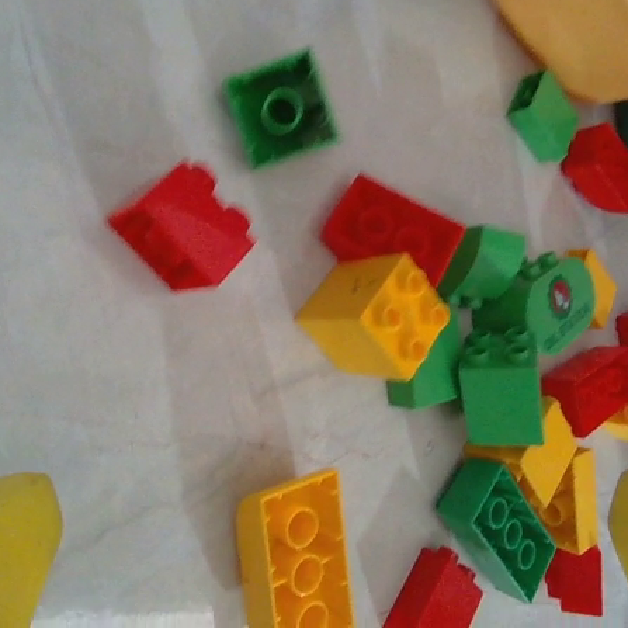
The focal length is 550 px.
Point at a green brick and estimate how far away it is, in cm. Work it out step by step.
Location: (541, 114)
Opposite edges: (521, 83), (567, 150)
Size in pixels = √((567 - 521)² + (150 - 83)²) = 81 px
Physical size ≈ 4.5 cm
Distance = focal length × physical size / size in pixels = 550 × 4.5 / 81 = 30.6 cm
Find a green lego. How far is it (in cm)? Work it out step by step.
Location: (278, 101)
Opposite edges: (236, 124), (325, 94)
Size in pixels = √((325 - 236)² + (124 - 94)²) = 94 px
Physical size ≈ 3.1 cm
Distance = focal length × physical size / size in pixels = 550 × 3.1 / 94 = 18.1 cm
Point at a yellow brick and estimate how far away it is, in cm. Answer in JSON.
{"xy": [375, 315], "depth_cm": 18.0}
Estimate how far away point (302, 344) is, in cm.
21.0
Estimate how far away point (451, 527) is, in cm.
24.4
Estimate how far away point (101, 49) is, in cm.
16.9
